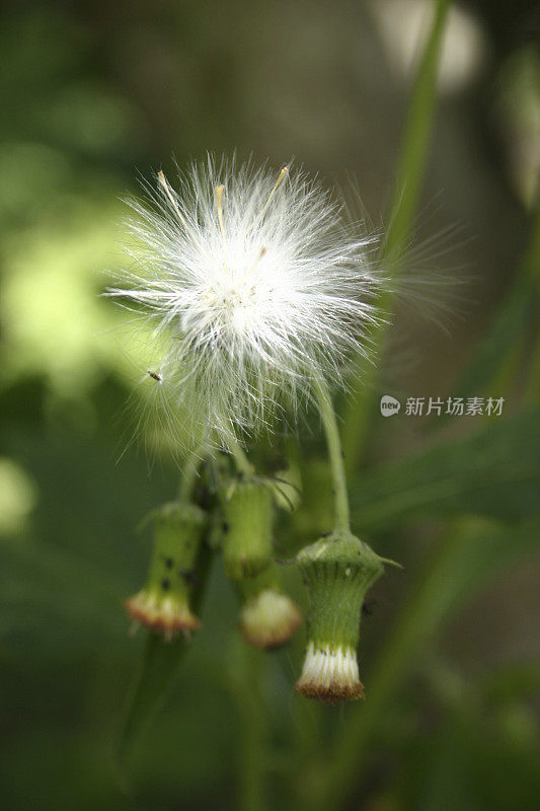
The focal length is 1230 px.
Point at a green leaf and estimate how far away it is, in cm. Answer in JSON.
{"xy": [155, 676], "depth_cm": 11.4}
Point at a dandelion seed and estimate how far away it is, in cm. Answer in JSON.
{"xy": [248, 293], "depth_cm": 10.3}
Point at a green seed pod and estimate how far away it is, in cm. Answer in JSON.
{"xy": [334, 614], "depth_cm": 9.9}
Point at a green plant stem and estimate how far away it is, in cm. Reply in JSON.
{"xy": [334, 455], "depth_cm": 10.2}
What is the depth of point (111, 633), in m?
0.165
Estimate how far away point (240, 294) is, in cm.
10.3
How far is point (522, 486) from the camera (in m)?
0.126
